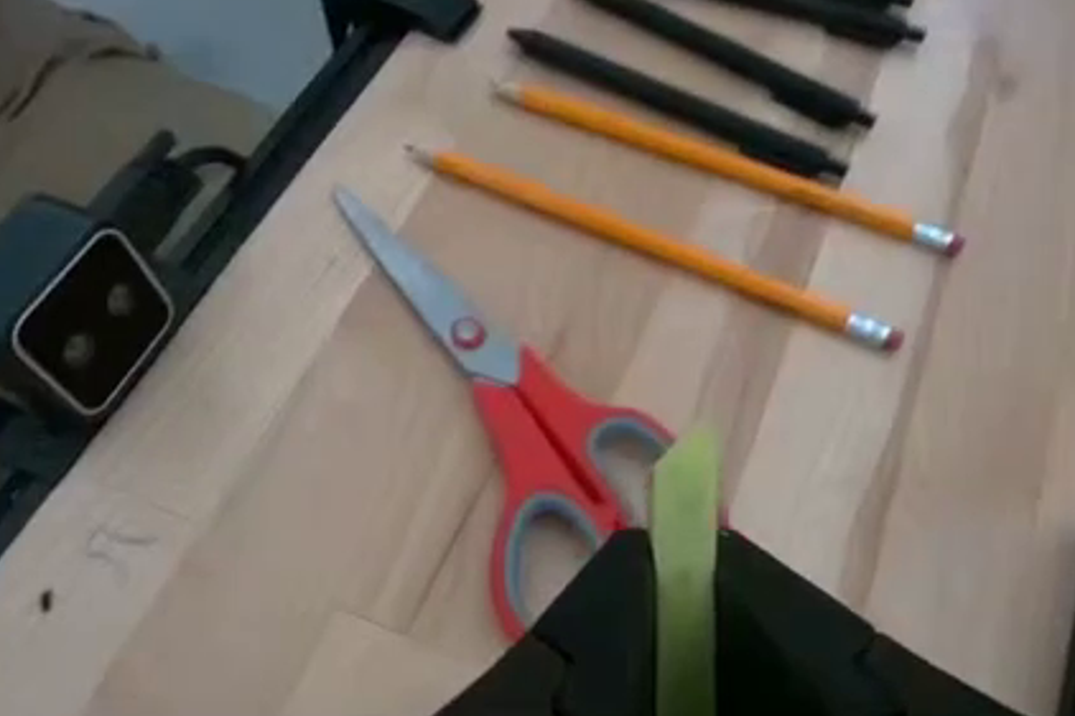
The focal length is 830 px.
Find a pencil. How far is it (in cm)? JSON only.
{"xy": [503, 184], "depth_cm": 29.2}
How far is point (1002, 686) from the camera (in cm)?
23.5
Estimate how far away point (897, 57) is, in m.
0.35
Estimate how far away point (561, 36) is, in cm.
33.2
